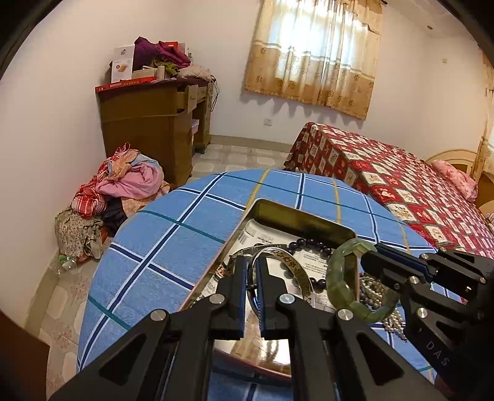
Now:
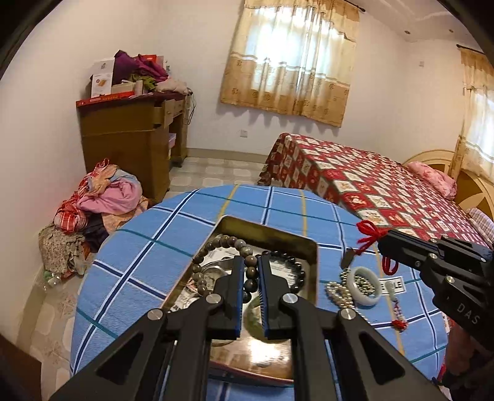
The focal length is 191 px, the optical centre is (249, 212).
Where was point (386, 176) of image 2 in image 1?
[411, 172]
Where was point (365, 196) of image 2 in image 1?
[393, 189]
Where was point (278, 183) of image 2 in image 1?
[302, 173]
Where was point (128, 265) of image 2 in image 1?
[149, 249]
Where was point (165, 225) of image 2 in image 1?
[191, 207]
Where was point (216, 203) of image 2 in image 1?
[247, 187]
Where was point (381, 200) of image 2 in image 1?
[409, 196]
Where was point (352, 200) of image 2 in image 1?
[381, 192]
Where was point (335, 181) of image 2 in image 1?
[364, 172]
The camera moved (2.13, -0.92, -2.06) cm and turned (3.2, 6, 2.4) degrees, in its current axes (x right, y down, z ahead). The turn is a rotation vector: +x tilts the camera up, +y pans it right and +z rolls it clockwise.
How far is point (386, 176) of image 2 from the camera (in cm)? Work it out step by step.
Match in image 1: (411, 172)
Lens distortion: too large to triangulate
Depth ~ 91.1 cm
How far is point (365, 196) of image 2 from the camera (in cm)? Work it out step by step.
Match in image 1: (393, 189)
Lens distortion: too large to triangulate
Depth ~ 56.4 cm
